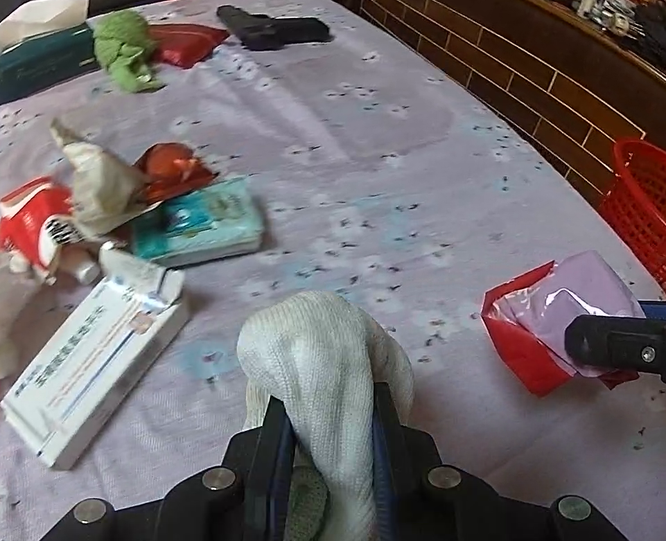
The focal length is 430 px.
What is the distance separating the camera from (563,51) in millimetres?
625

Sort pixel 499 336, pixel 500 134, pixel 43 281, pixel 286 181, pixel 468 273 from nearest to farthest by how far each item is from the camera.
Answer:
pixel 499 336 → pixel 43 281 → pixel 468 273 → pixel 286 181 → pixel 500 134

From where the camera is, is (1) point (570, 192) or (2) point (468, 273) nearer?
(2) point (468, 273)

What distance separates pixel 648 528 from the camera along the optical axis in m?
0.16

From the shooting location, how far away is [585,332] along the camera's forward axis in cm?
13.3

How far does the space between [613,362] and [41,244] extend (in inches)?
11.05

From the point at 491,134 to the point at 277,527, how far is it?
0.40 metres

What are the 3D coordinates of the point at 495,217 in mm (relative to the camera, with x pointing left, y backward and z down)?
(-123, -307, -41)

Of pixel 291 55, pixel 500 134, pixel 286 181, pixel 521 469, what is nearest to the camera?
pixel 521 469

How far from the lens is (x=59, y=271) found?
0.759 feet

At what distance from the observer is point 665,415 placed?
21.0cm

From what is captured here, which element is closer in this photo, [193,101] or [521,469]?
[521,469]

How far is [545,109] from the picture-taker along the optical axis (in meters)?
0.72

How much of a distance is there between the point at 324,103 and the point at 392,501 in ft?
1.23

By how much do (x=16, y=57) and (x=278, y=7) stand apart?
390 millimetres

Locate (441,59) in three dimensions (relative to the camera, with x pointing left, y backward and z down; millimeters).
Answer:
(-259, -906, -506)

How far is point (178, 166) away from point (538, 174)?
30.3 centimetres

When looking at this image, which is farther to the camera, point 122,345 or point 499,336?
point 122,345

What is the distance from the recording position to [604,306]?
0.458ft

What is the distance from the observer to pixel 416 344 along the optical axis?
0.23 m

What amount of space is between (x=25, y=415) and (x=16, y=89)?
0.39 m

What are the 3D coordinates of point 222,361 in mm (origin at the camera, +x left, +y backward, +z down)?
(58, -213, 47)

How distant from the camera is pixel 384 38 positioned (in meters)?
0.51
